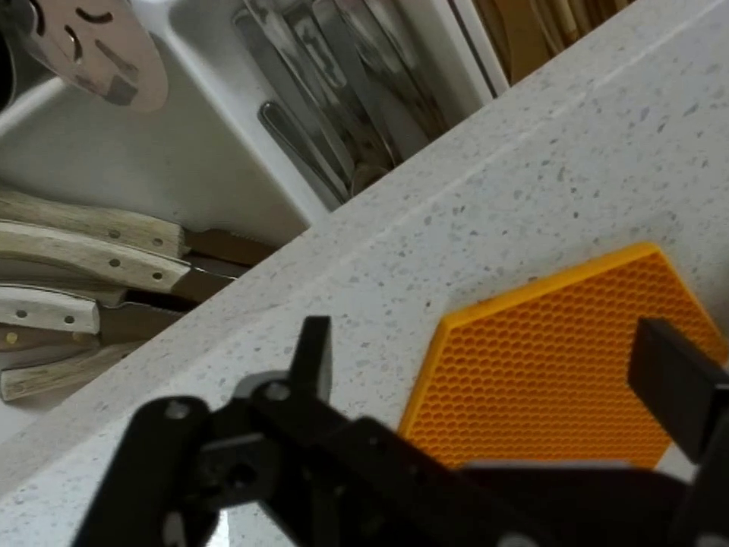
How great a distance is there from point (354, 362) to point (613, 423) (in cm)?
15.4

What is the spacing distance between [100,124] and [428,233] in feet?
0.654

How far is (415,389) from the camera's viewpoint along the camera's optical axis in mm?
244

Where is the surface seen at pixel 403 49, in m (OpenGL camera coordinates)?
(0.022, 0.126, -0.314)

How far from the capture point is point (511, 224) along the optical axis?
21.5 cm

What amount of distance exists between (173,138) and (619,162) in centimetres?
22.9

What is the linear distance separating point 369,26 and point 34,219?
210 mm

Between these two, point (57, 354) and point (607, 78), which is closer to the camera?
point (607, 78)

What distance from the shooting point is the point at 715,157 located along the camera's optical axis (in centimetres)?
22.6

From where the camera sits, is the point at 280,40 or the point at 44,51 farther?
the point at 280,40

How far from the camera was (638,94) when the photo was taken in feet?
0.662

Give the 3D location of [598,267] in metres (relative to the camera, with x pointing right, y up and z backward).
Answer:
(0.099, 0.002, -0.233)

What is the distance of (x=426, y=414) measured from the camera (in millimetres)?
248

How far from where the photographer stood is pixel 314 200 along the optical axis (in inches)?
13.49

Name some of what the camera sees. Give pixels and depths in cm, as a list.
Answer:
- pale speckled counter (566, 168): 20.9 cm
- wood-handled knives (74, 248): 30.9 cm
- mat (551, 381): 26.0 cm

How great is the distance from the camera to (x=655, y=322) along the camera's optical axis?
14.8 centimetres

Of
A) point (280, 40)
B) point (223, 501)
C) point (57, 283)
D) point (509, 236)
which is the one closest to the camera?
point (223, 501)

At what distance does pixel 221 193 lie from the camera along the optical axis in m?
0.336
